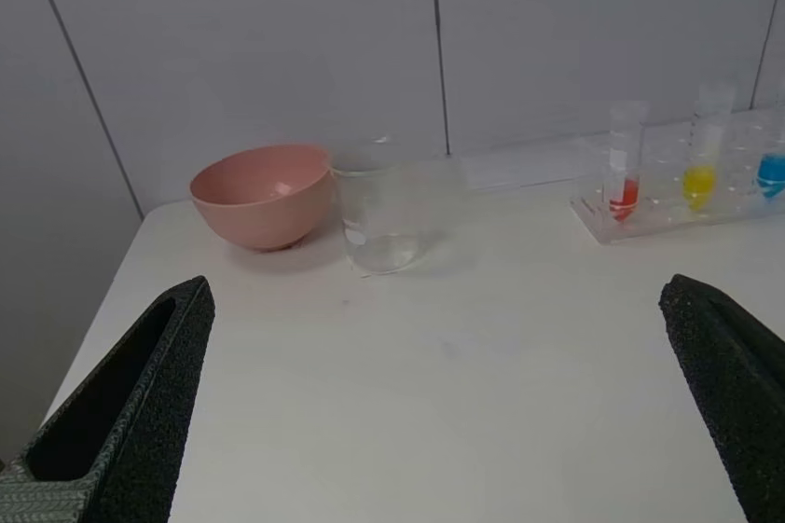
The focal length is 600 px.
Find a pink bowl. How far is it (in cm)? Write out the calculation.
Position in the image: (274, 208)
Edge pixels: (202, 214), (333, 182)
Apparent size = √((333 − 202)² + (214 − 182)²) = 135 px
Physical size ≈ 12.9 cm
Distance = focal length × physical size / apparent size = 600 × 12.9 / 135 = 57.3 cm
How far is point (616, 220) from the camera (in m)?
0.554
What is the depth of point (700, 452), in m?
0.369
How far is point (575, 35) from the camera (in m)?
0.690
